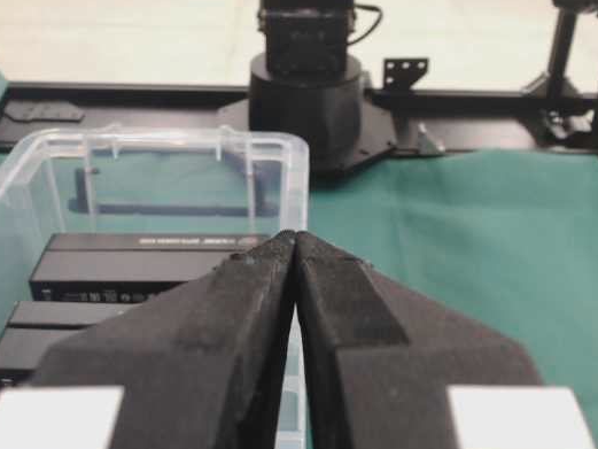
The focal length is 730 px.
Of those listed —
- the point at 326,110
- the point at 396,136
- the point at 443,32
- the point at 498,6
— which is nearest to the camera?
the point at 326,110

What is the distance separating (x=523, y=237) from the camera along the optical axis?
0.697m

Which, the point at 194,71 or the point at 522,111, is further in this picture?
the point at 194,71

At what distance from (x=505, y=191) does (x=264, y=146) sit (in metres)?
0.343

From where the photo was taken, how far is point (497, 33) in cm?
293.3

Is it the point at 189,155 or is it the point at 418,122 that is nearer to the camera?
the point at 189,155

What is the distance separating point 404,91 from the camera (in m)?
0.959

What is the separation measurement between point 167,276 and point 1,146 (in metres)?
0.481

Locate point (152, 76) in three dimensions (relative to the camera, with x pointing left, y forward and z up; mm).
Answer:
(499, 2479, 504)

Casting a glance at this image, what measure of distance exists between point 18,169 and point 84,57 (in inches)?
91.76

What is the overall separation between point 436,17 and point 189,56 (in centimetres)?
107.5

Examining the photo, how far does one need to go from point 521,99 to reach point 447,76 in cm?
165.1

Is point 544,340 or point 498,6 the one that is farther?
point 498,6

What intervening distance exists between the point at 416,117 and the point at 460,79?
169.5cm

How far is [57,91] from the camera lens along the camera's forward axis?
3.146 ft

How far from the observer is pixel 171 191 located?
0.553 meters

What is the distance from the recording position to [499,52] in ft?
9.039

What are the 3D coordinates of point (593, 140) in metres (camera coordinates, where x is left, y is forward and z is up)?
(-0.351, 0.873, 0.100)

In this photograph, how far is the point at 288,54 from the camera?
789 mm

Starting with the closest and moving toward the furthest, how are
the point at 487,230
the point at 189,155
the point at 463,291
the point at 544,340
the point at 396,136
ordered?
the point at 544,340, the point at 463,291, the point at 189,155, the point at 487,230, the point at 396,136

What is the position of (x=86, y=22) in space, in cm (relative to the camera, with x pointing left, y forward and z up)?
(87.9, 301.0, 83.7)

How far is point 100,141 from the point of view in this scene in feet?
1.715

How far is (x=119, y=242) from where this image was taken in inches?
18.55
